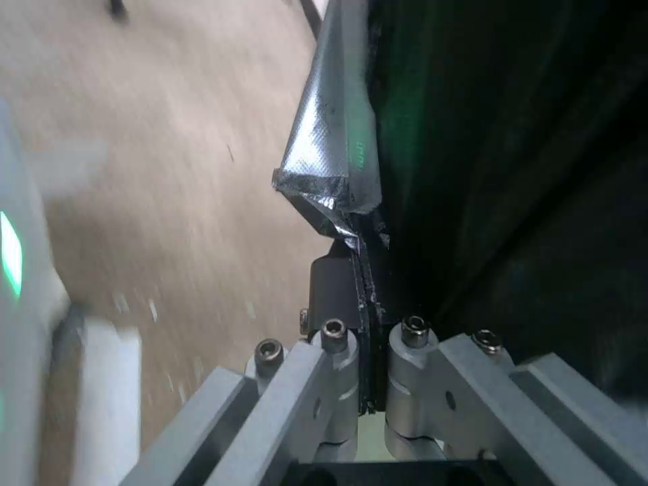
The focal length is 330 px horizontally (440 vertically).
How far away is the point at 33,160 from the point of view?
0.400 meters

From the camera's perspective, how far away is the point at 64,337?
13.10 inches

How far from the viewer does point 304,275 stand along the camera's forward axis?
0.547m
